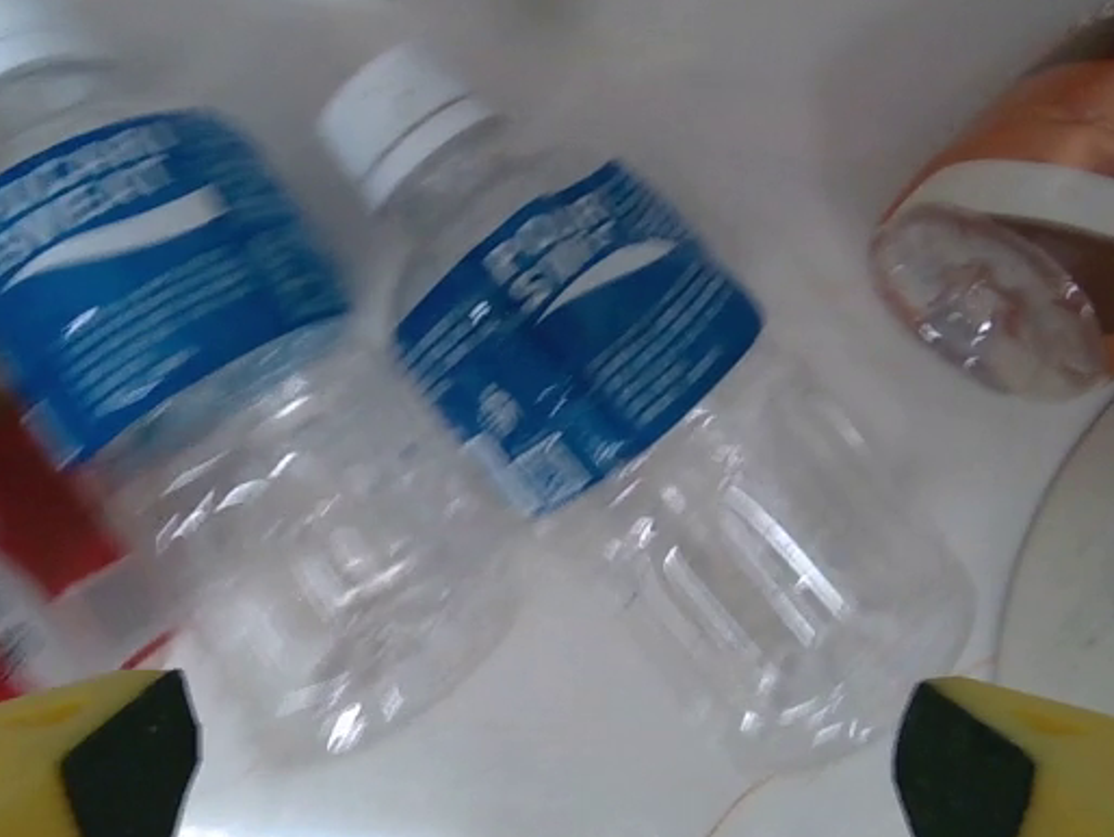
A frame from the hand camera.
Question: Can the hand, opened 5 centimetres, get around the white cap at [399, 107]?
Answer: yes

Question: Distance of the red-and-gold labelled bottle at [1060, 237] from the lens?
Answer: 15.5 centimetres

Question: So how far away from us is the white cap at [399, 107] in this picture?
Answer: 15.8 centimetres

